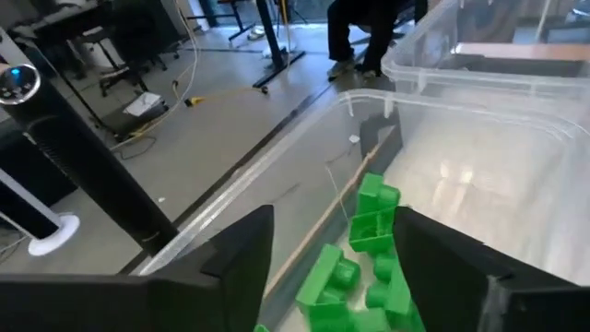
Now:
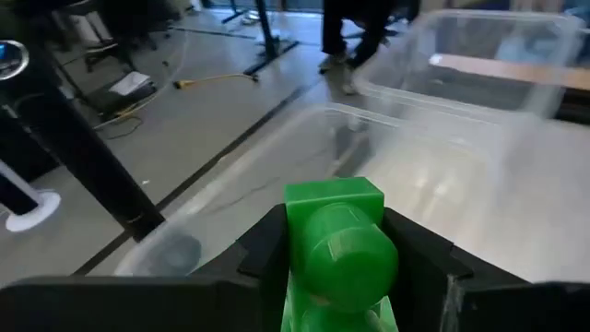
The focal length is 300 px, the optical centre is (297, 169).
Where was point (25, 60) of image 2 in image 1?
[37, 82]
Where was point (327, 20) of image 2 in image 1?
[333, 26]
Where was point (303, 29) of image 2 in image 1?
[310, 39]
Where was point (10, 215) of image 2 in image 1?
[32, 239]
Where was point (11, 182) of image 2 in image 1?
[32, 206]
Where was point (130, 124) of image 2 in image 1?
[144, 143]
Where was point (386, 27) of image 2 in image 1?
[393, 29]
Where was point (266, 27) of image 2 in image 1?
[273, 39]
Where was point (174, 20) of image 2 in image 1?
[183, 41]
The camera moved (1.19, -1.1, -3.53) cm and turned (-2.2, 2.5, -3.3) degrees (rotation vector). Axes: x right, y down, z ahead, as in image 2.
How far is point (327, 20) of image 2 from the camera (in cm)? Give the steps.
In image 1: (333, 26)
Lens distortion: small
With the camera's turn undone = (333, 26) rotated by (2.2, -2.5, 3.3) degrees = (329, 14)
Shift in y = 14 - 20 = -6 px, too small to triangulate
Depth by eye ≈ 229.7 cm
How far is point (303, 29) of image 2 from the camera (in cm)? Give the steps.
In image 1: (310, 39)
Lens distortion: small
With the camera's turn undone = (310, 39) rotated by (2.2, -2.5, 3.3) degrees = (305, 26)
Shift in y = 26 - 29 = -3 px, too small to triangulate
Depth by eye ≈ 324.8 cm
